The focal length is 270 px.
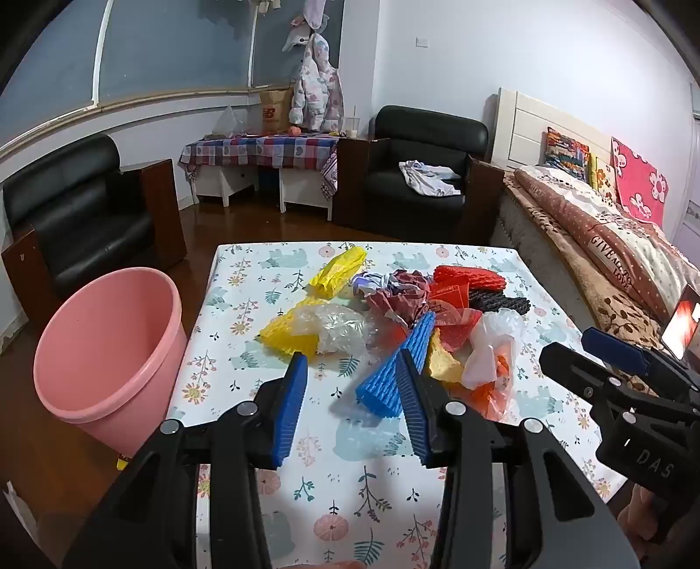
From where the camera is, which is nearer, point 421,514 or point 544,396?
point 421,514

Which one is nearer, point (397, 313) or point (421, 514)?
point (421, 514)

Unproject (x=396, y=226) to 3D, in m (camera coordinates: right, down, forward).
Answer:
(0.257, -0.348, 1.485)

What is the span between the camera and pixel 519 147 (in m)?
1.436

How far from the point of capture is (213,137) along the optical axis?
1.725 m

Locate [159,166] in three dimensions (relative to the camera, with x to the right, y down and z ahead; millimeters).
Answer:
(-847, -535, 878)

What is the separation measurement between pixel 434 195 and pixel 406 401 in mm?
1365

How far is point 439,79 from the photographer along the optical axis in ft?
4.841

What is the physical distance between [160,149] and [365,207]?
1.603m

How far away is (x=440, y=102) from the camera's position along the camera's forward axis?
62.07 inches

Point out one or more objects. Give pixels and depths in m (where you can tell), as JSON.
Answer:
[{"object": "pink bin", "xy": [110, 350]}, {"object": "low checked-cloth table", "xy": [263, 150], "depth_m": 1.514}, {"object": "bed", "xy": [613, 244]}, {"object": "floral table", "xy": [245, 314], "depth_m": 0.287}]

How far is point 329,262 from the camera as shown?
0.350 meters

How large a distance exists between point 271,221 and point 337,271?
4.906 ft

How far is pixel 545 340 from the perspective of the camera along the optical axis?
0.924 feet

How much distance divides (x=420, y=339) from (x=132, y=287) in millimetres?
366

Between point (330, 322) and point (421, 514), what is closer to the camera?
point (421, 514)

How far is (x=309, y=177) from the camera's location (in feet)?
5.215

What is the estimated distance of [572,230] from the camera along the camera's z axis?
58.5cm
